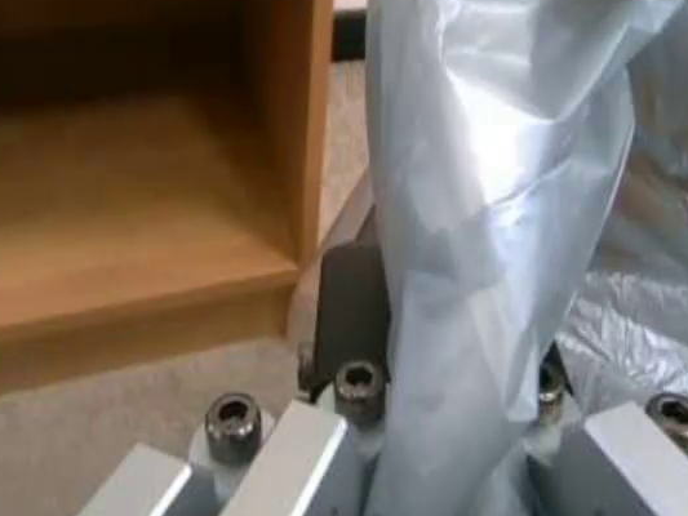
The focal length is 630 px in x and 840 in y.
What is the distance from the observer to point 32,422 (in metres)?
0.469

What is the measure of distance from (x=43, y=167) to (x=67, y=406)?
0.153m

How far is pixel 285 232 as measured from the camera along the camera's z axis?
19.87 inches

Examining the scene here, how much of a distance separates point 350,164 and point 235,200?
0.176 meters

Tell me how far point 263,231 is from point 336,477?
42.1 centimetres

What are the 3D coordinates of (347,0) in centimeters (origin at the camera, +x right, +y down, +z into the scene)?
(0.5, -23.9, 76.7)

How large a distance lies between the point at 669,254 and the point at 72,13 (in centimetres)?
61.1

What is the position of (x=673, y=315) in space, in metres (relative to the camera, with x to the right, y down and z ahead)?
(0.093, 0.012, 0.176)

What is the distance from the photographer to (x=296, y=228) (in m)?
0.486

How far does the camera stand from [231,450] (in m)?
0.100

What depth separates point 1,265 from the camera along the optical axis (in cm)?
46.4

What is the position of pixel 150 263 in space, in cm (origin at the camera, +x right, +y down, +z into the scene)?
(-14.6, 0.3, 47.8)

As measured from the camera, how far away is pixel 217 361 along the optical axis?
1.682 feet

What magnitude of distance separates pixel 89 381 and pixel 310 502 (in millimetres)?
454

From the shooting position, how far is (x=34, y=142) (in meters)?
0.536

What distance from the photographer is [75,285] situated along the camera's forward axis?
1.510 ft

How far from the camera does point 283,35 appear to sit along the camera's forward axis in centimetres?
45.3
